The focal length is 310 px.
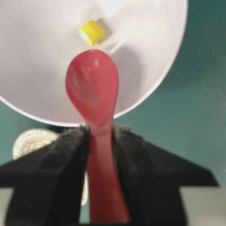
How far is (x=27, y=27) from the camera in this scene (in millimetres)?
218

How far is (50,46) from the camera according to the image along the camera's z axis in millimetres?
224

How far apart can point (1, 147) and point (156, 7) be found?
7.65 inches

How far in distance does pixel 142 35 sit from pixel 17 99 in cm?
9.2

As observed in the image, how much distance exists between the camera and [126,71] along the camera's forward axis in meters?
0.203

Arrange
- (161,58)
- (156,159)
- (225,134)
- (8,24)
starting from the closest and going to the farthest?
(156,159), (161,58), (8,24), (225,134)

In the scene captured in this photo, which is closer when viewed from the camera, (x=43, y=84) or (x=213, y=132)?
(x=43, y=84)

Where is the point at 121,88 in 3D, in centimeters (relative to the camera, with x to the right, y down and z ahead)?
(0.6, -1.6, 19.9)

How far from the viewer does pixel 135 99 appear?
7.25 inches

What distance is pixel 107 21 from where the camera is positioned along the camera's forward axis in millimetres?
215

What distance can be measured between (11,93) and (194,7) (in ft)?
0.448

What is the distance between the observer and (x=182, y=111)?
24.5 cm

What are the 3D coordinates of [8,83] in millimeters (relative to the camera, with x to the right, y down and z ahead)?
(-70, -20, 202)

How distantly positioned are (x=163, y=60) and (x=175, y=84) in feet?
0.206

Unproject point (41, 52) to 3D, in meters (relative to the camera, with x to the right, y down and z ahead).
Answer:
(-0.052, -0.044, 0.221)

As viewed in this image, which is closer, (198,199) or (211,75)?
(198,199)

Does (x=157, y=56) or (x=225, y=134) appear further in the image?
(x=225, y=134)

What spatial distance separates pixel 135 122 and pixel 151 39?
0.083 m

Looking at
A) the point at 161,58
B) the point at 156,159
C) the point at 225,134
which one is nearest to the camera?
the point at 156,159

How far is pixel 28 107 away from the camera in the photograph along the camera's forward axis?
0.656 ft

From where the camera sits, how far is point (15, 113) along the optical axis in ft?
0.890

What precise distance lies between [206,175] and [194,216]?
0.053 ft

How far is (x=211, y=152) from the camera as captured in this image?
25.7cm
